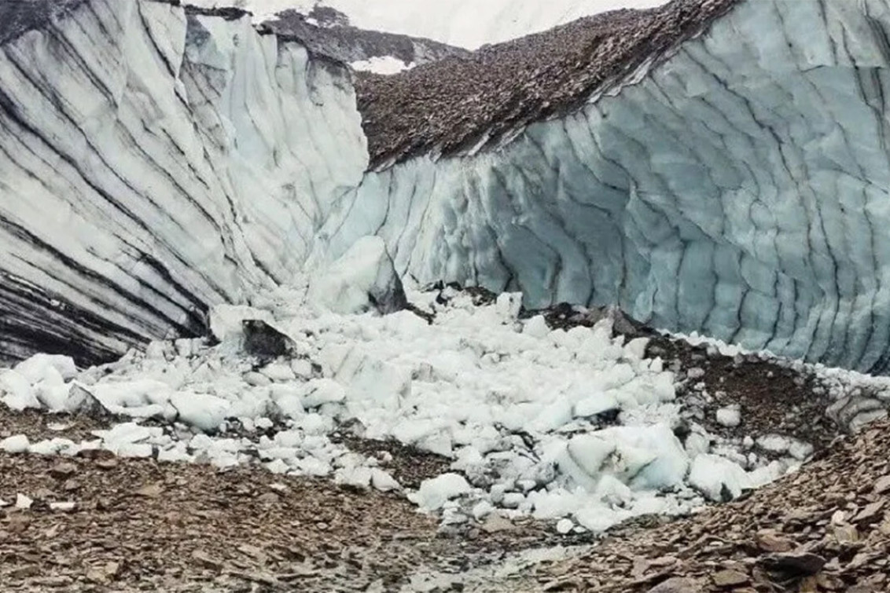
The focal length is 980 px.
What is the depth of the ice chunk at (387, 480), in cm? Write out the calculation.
Endpoints: (370, 475), (401, 487)
True size ≈ 23.6 cm
Apparent size = sqrt((401 - 370)^2 + (487 - 475)^2) = 33 px
Distance = focal length * true size / apparent size = 980 * 23.6 / 33 = 700.8 cm
